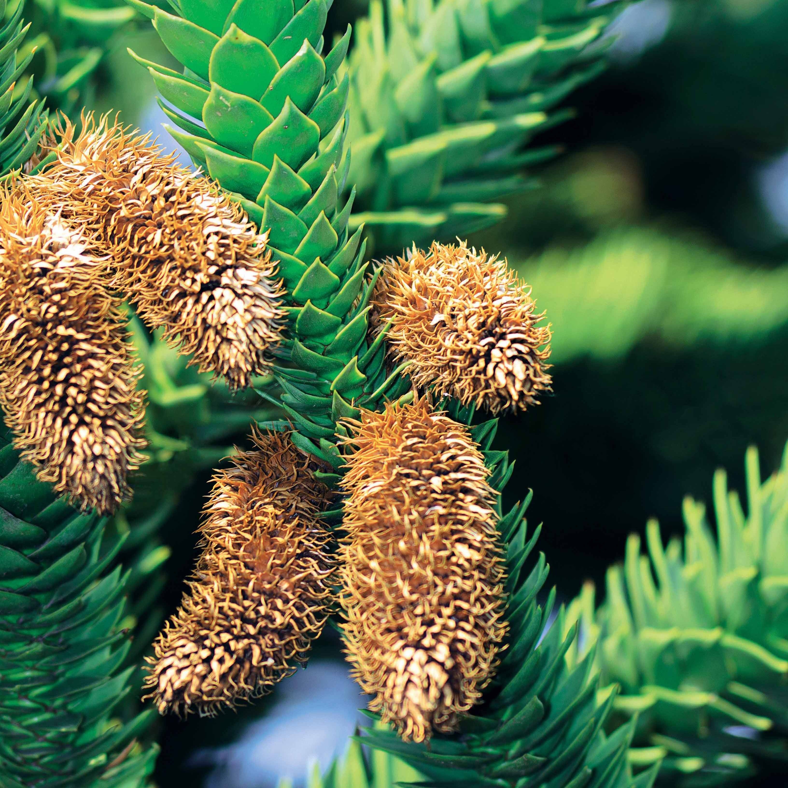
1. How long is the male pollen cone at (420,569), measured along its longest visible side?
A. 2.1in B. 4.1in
B. 4.1in
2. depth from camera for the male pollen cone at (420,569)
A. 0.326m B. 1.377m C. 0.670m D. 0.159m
A. 0.326m
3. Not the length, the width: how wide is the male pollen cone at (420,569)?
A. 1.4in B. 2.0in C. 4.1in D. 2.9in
B. 2.0in
